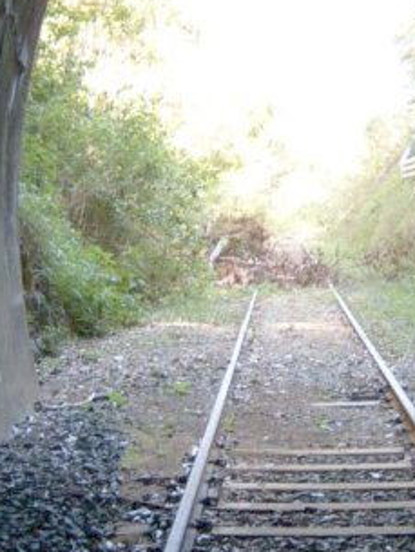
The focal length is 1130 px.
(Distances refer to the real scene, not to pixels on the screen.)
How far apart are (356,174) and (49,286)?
19.7 meters

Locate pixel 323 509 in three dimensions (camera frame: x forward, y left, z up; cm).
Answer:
(606, -63, -126)

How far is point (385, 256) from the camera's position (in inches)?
927

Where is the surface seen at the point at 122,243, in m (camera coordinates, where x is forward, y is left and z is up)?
(18.19, 1.35, 0.52)

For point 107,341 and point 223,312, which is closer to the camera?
point 107,341

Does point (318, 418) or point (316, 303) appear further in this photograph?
point (316, 303)

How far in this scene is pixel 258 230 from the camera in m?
26.5

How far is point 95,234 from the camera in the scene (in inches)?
709

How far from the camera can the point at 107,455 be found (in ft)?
23.9

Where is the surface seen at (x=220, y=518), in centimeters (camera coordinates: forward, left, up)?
(593, -7, -127)

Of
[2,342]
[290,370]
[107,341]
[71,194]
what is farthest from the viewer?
[71,194]

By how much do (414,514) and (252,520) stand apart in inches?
33.7

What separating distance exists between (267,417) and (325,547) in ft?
10.8

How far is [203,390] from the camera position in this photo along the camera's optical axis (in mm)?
9876

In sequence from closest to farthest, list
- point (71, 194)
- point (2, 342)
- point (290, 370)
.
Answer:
point (2, 342)
point (290, 370)
point (71, 194)

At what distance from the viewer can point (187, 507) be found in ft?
19.0

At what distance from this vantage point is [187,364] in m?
11.4

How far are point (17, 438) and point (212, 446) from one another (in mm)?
1343

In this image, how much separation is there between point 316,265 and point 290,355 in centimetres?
1237

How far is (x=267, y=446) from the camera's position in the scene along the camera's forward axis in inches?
306

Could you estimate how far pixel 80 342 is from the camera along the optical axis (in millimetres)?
13220

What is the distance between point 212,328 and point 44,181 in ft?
9.86
